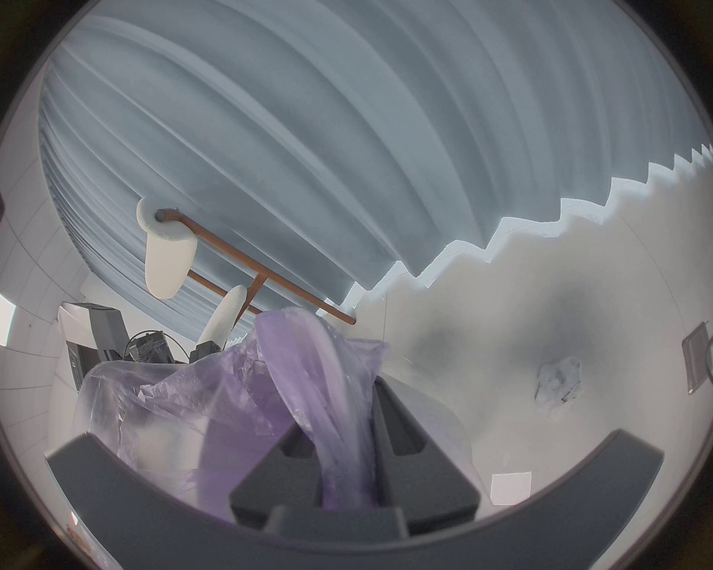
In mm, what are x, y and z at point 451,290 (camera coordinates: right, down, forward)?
(282, 13, 529)

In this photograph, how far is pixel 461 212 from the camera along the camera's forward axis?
44.3 centimetres

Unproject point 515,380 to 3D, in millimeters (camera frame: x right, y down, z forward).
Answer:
(327, 192, 296)

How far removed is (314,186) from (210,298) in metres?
0.921

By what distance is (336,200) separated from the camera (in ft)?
1.789

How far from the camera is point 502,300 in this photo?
40.5cm

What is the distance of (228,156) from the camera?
381mm

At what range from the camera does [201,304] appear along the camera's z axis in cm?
104.8

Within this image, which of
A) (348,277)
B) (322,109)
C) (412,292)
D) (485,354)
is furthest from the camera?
(348,277)

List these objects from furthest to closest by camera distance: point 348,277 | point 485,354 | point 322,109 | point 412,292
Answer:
point 348,277 > point 412,292 > point 485,354 > point 322,109

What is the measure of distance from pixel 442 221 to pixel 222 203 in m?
0.690

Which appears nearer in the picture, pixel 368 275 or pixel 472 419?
pixel 472 419

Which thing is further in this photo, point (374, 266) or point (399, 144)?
point (374, 266)

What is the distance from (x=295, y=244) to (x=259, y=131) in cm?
38.3

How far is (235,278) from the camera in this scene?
2.625 feet

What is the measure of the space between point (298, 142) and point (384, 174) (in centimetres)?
21.1

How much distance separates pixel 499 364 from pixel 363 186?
503mm

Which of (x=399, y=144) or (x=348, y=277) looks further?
(x=348, y=277)

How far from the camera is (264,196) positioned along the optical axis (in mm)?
461

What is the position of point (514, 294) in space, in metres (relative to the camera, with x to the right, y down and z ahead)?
(0.390, 0.021, 0.388)

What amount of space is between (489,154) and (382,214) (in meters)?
0.312

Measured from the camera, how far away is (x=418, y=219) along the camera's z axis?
0.513m

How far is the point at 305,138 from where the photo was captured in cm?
32.7
